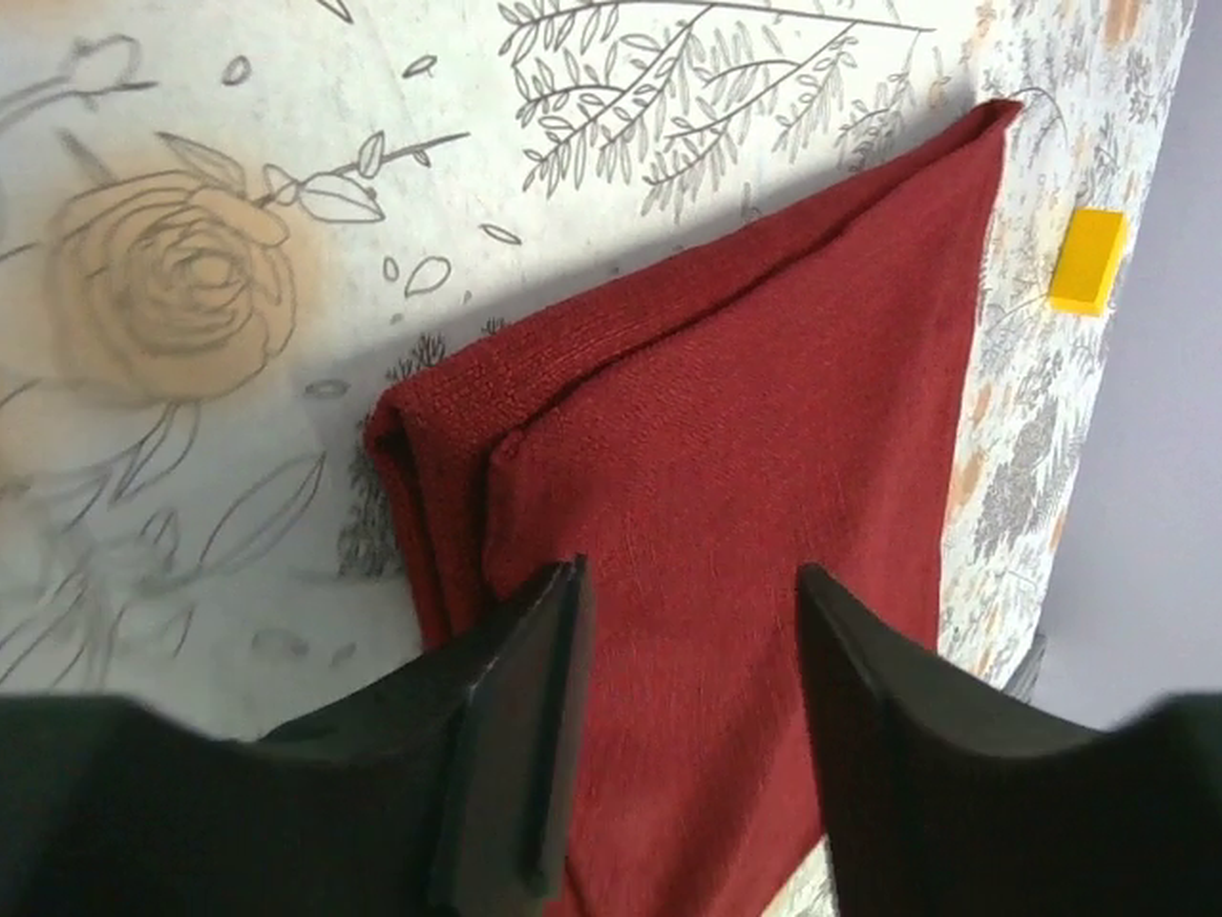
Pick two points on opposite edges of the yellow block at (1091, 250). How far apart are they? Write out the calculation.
True span ~ 5.6 cm
Edges: (1073, 313), (1103, 209)
Span in pixels = sqrt((1103 - 1073)**2 + (313 - 209)**2) = 108 px
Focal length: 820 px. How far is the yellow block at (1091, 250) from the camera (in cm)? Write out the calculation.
Depth = focal length * true span / span in pixels = 820 * 5.6 / 108 = 42.5 cm
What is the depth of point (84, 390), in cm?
8.8
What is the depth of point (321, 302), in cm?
10.7
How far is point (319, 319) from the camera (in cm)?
10.8
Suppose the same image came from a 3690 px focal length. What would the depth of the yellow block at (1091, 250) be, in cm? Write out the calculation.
Depth = focal length * true span / span in pixels = 3690 * 5.6 / 108 = 191.3 cm
